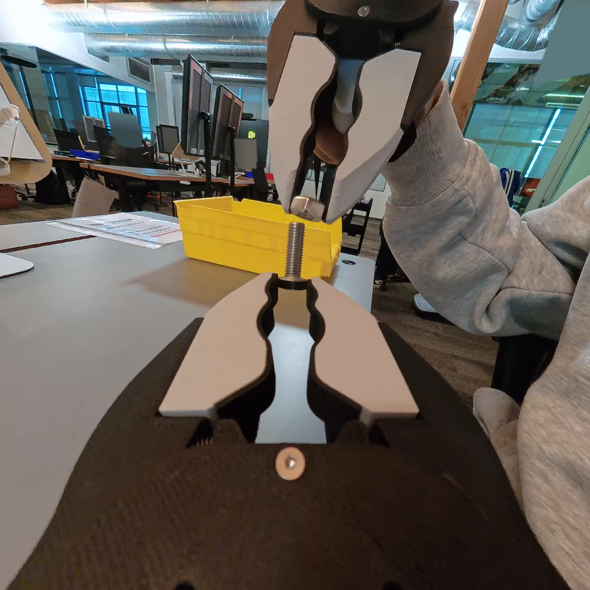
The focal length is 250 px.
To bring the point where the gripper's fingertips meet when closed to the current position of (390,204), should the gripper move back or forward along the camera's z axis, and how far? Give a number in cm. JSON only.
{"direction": "forward", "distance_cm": 11.2}

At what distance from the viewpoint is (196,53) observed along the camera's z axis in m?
4.830

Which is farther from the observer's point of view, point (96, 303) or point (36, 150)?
point (36, 150)

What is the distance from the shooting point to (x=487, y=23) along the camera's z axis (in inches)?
75.17

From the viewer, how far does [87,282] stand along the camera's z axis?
1.149ft

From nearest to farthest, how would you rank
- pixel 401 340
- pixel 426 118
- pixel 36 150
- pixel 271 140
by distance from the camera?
pixel 401 340 → pixel 271 140 → pixel 426 118 → pixel 36 150

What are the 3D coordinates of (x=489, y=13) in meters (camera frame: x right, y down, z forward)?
(1.480, -2.147, 1.885)

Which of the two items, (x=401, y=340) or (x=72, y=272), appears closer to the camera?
(x=401, y=340)

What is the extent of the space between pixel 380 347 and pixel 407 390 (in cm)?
1.7

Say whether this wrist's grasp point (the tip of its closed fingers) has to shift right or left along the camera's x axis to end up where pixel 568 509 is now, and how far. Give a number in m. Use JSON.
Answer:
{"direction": "right", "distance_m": 0.153}

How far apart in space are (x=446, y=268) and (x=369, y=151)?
0.640 feet

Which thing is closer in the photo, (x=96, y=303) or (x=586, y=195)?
(x=586, y=195)

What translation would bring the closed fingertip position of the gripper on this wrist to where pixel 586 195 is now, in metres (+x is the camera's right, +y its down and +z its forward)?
(0.277, -0.085, 0.089)

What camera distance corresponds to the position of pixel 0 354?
218mm

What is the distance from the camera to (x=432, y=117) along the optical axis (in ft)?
0.644

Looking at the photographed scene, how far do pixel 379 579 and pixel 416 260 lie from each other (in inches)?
10.88

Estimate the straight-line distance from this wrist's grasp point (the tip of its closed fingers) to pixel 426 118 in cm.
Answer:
17.6

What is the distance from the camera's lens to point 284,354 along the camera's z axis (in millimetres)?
269

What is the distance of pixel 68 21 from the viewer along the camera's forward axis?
4464 millimetres

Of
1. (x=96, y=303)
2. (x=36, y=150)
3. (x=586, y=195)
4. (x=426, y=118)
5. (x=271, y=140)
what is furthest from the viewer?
(x=36, y=150)

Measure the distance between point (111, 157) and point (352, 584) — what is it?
3.663m

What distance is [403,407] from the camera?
64 mm

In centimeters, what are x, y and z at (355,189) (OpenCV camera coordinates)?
(3.1, -5.4, 12.6)

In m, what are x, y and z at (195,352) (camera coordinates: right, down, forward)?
(-0.032, 0.019, 0.081)

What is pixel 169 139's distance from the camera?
3.135m

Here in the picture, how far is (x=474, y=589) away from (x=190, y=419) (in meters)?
0.060

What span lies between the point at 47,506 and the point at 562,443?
302 millimetres
